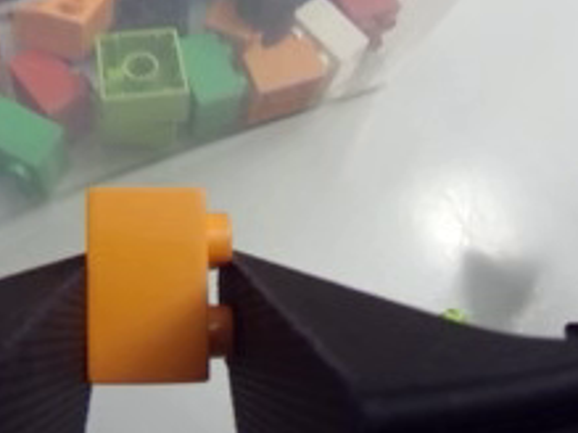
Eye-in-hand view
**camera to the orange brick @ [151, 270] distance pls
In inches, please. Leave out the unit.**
3.5

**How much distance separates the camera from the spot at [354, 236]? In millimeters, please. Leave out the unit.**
257

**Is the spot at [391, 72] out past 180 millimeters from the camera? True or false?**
True

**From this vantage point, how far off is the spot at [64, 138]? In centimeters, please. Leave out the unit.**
18.0

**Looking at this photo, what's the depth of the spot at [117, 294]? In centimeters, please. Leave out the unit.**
8.8

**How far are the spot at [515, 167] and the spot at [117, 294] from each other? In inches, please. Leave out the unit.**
9.8

